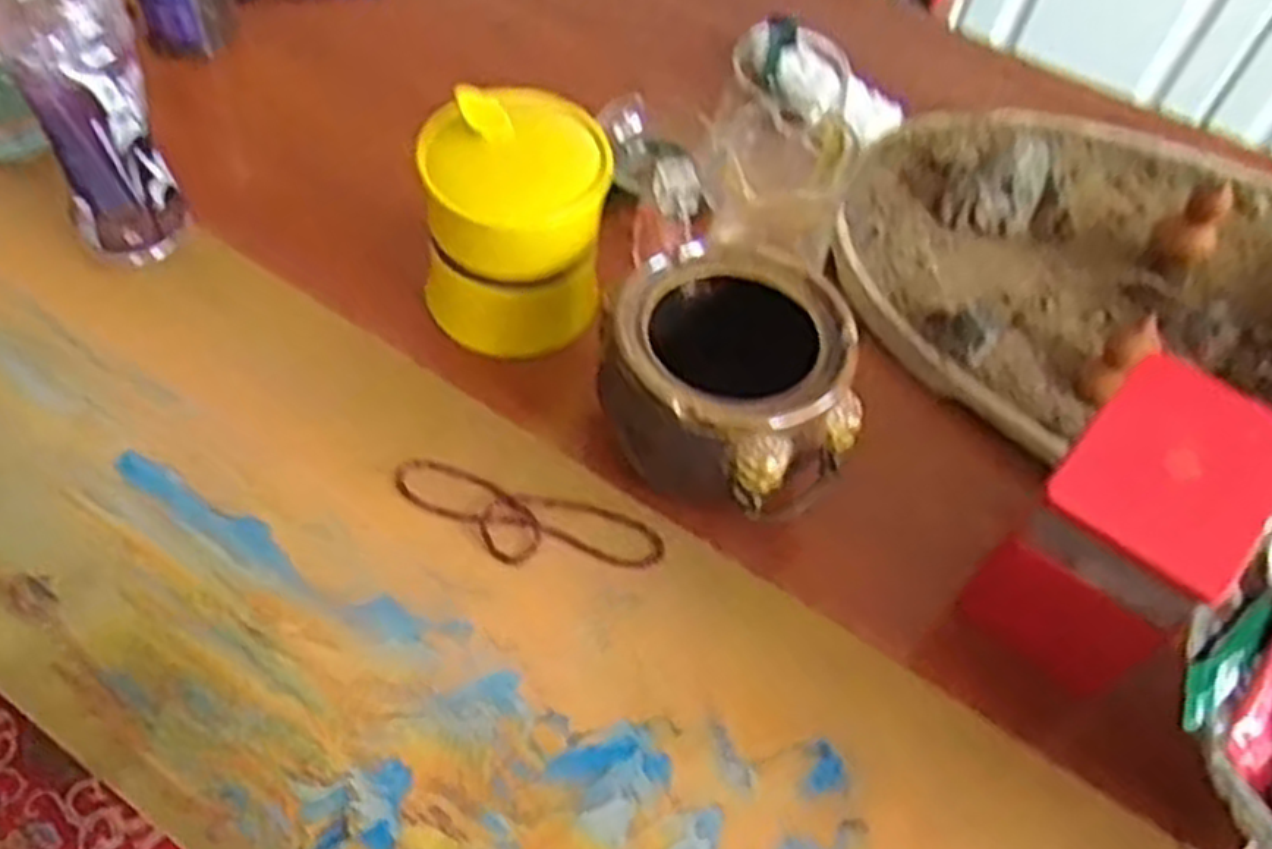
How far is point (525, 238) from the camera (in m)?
0.608
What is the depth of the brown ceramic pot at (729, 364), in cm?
59.7
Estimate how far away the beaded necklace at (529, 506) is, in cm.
61.4
